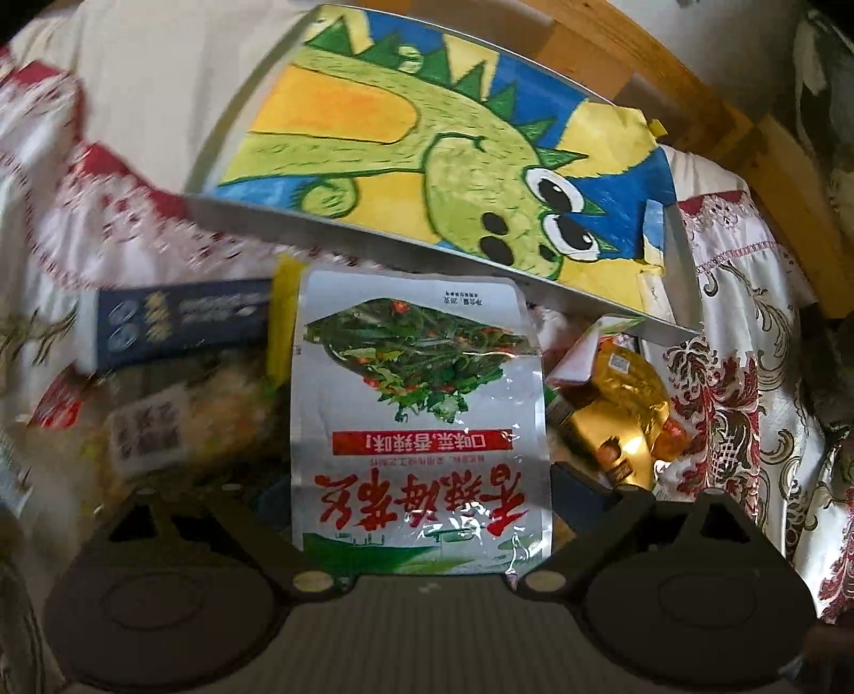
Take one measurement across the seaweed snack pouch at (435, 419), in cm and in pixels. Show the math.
Physical size: about 9.1 cm
Edge pixels: (290, 421), (544, 419)
Apparent size = sqrt((544 - 290)^2 + (421 - 419)^2) = 254 px
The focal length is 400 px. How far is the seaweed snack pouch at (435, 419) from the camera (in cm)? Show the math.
Depth = focal length * physical size / apparent size = 400 * 9.1 / 254 = 14.3 cm
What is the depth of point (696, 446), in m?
0.223
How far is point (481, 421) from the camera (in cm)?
13.9
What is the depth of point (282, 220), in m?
0.178
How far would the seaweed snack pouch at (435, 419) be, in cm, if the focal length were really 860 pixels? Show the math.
Depth = focal length * physical size / apparent size = 860 * 9.1 / 254 = 30.8 cm
